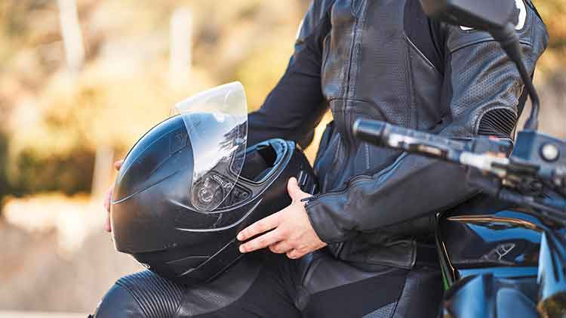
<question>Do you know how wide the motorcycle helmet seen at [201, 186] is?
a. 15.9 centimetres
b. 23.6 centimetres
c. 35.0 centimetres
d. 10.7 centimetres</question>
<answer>b</answer>
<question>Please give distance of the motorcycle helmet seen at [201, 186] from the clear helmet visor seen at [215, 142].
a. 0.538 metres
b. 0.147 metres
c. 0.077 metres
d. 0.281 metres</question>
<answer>c</answer>
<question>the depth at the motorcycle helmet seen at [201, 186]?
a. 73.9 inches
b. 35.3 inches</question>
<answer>a</answer>
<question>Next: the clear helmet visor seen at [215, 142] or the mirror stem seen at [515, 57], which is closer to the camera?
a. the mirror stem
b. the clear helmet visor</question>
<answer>a</answer>
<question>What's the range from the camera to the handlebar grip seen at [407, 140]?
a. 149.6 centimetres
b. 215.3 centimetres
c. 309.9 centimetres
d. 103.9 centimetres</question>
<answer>a</answer>
